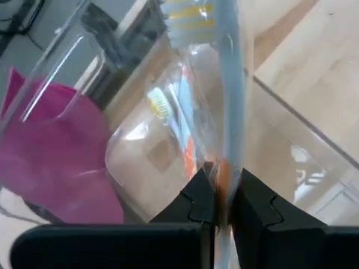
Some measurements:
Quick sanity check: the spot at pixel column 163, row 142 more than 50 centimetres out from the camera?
No.
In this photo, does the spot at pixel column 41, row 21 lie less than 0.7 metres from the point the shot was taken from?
No.
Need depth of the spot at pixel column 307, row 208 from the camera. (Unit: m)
The spot at pixel column 307, row 208 sits about 0.19 metres away.
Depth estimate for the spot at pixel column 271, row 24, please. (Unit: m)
Roughly 0.21 metres from the viewpoint.
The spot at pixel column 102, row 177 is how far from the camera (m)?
The camera is 0.26 metres from the spot at pixel column 102, row 177.
